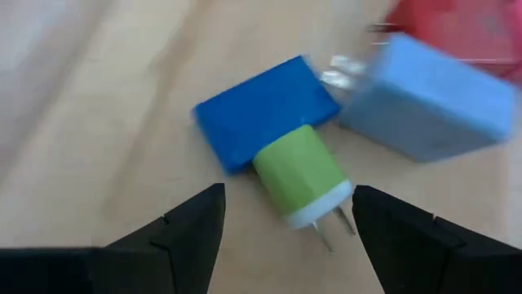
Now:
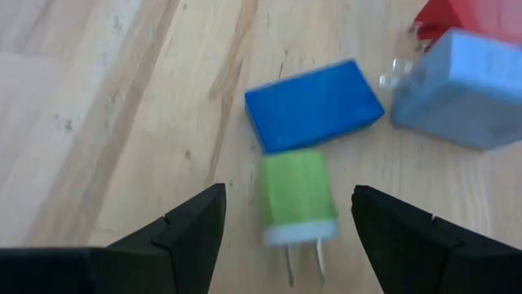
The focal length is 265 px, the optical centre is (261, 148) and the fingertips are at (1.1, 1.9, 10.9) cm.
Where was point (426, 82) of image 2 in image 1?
[365, 85]
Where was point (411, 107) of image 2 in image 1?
[353, 108]
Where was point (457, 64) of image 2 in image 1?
[392, 70]
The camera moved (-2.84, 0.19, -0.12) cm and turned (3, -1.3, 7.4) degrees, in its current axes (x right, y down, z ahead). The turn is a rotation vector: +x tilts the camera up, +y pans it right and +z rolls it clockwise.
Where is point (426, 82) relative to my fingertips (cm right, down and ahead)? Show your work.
Same point in image 1: (365, 85)
Lens distortion: small
Without the rotation = (365, 85) rotated by (-3, 1.3, -7.4) degrees = (363, 86)
Disparity in x = 363 - 426 = -63 px
Pixels from centre = 363 - 261 = 102 px
Depth = (focal length * move right - pixels from centre * move ahead) / disparity = (265 * (-2.84) - 102 * (-0.12)) / (-63) = (-752.6 - (-12.24)) / (-63) = -740.36 / (-63) = 11.8 cm
Right of the camera = (x - centre x) * depth / focal length = (426 - 261) * 11.8 / 265 = 7.3 cm
Down from the camera = (y - centre y) * depth / focal length = (82 - 148) * 11.8 / 265 = -2.9 cm
Offset = (right, down, depth) - fingertips = (7.3, -2.9, 11.8) - (1.1, 1.9, 10.9) = (6.2, -4.8, 0.9) cm
Would closing now pinch that exact spot? no
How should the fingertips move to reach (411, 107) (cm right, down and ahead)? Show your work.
Same point in image 1: (353, 108)
Lens distortion: small
Without the rotation = (353, 108) rotated by (-3, 1.3, -7.4) degrees = (354, 110)
Disparity in x = 354 - 411 = -57 px
Pixels from centre = 354 - 261 = 93 px
Depth = (focal length * move right - pixels from centre * move ahead) / disparity = (265 * (-2.84) - 93 * (-0.12)) / (-57) = (-752.6 - (-11.16)) / (-57) = -741.44 / (-57) = 13.0 cm
Right of the camera = (x - centre x) * depth / focal length = (411 - 261) * 13.0 / 265 = 7.4 cm
Down from the camera = (y - centre y) * depth / focal length = (107 - 148) * 13.0 / 265 = -2.0 cm
Offset = (right, down, depth) - fingertips = (7.4, -2.0, 13.0) - (1.1, 1.9, 10.9) = (6.3, -3.9, 2.1) cm
Would closing now pinch that exact spot? no
